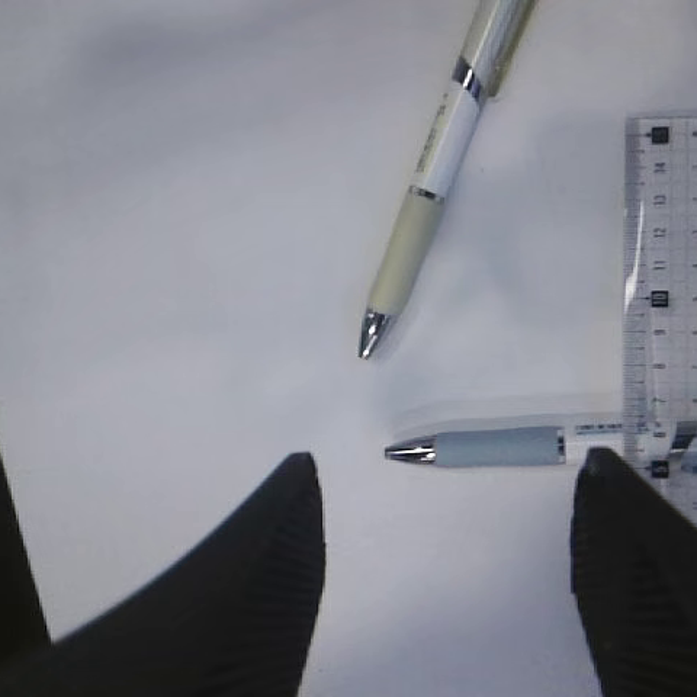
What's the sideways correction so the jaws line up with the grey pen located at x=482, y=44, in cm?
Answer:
right: 1.4
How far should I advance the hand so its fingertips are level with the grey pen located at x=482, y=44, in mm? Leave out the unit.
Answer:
129
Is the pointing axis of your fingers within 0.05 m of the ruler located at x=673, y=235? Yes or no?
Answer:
No.
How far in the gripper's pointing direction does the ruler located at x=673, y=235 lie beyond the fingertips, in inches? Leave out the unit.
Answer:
4.2
